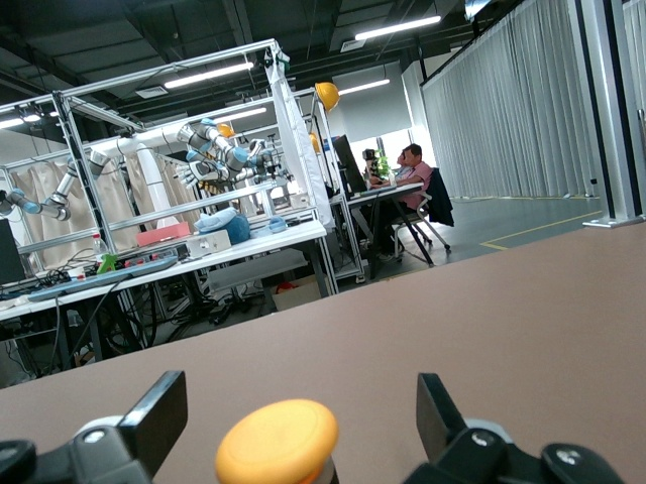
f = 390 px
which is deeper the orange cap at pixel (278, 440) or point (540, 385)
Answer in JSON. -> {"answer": "point (540, 385)"}
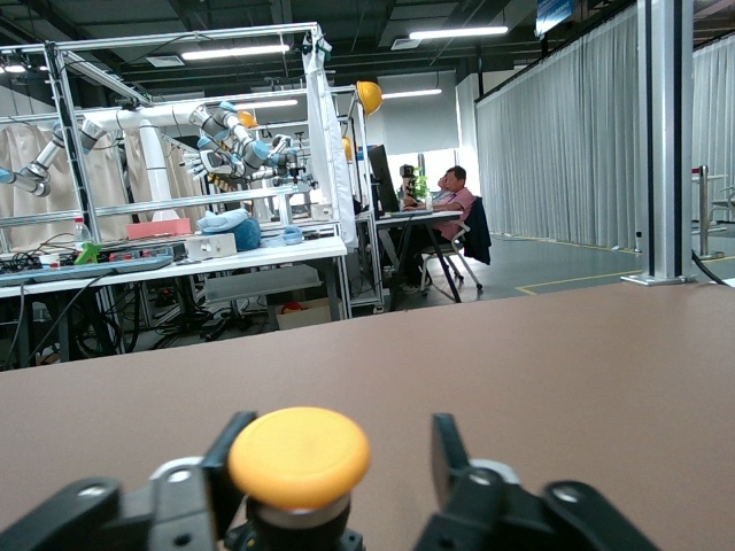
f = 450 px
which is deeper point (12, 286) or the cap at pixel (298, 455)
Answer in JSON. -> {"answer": "point (12, 286)"}
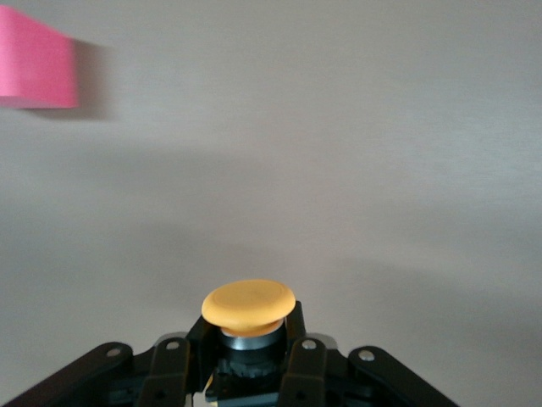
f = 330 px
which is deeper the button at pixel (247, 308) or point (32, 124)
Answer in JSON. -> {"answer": "point (32, 124)"}
